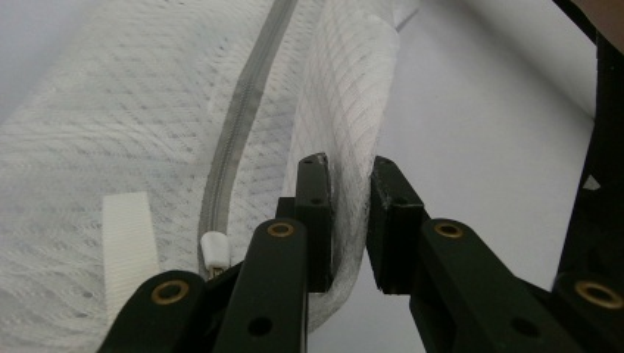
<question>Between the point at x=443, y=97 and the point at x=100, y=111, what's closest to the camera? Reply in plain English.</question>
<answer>The point at x=100, y=111 is closer to the camera.</answer>
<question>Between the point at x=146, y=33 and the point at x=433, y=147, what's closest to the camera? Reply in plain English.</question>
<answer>The point at x=146, y=33 is closer to the camera.</answer>
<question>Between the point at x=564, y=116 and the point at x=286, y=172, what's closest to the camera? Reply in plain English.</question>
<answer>The point at x=286, y=172 is closer to the camera.</answer>
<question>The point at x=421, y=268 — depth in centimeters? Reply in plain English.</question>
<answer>It's roughly 7.5 cm from the lens.</answer>
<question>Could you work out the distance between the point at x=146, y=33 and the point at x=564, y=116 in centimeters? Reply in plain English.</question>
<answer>Around 36.3 cm, point to point.</answer>
